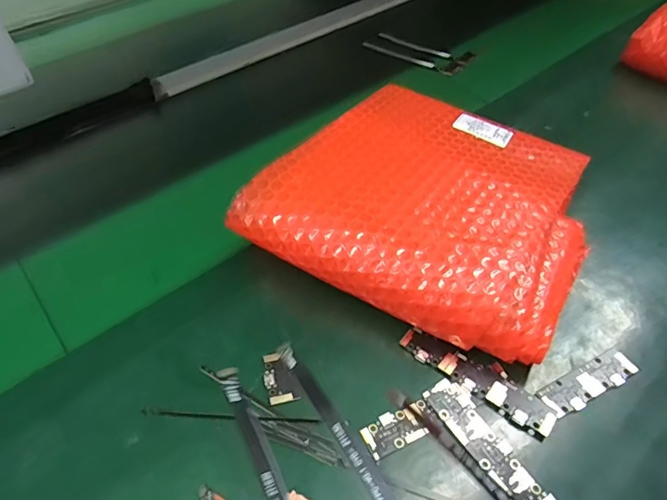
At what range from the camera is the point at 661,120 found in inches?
20.84

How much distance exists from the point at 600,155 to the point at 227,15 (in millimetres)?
1081

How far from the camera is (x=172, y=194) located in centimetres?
51.9

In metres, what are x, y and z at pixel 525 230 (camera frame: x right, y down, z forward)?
(0.140, -0.015, 0.344)

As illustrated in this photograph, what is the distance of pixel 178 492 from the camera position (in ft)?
0.921

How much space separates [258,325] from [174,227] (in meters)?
0.147

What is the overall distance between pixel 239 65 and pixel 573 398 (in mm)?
580

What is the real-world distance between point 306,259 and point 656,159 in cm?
39.6

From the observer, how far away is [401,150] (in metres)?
0.401

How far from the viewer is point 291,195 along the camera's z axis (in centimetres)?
35.5

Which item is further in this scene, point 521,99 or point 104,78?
point 104,78

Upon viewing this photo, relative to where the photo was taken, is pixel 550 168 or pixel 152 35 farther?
pixel 152 35

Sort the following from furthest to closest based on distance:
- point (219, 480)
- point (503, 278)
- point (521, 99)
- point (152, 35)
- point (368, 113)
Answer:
1. point (152, 35)
2. point (521, 99)
3. point (368, 113)
4. point (503, 278)
5. point (219, 480)

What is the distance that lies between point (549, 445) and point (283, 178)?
0.844ft

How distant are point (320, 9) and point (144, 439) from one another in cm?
118.8

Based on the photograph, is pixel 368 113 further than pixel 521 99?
No

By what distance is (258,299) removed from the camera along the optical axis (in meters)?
0.360

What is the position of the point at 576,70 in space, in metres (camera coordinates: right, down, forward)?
(0.275, -0.204, 0.536)

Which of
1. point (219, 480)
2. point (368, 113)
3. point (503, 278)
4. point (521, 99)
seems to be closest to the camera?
point (219, 480)

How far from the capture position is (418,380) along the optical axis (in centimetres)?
32.5

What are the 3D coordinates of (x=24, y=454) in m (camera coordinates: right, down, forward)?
(-0.192, 0.127, 0.294)

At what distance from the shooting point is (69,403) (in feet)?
1.027

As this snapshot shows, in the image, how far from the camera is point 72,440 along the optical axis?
0.300 metres
